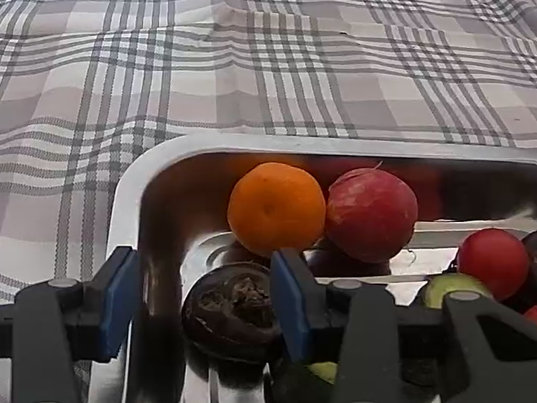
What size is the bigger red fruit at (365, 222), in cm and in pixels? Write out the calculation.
Physical size ≈ 4.0 cm
Endpoints: (352, 259), (385, 171)
Apparent size = √((385 − 352)² + (259 − 171)²) = 94 px
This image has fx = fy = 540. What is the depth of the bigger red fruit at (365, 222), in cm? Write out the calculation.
Distance = focal length × physical size / apparent size = 540 × 4.0 / 94 = 23.0 cm
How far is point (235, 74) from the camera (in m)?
0.313
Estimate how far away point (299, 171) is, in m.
0.225
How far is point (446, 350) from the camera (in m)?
0.082
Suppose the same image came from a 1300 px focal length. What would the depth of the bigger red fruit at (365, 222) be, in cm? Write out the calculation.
Distance = focal length × physical size / apparent size = 1300 × 4.0 / 94 = 55.3 cm
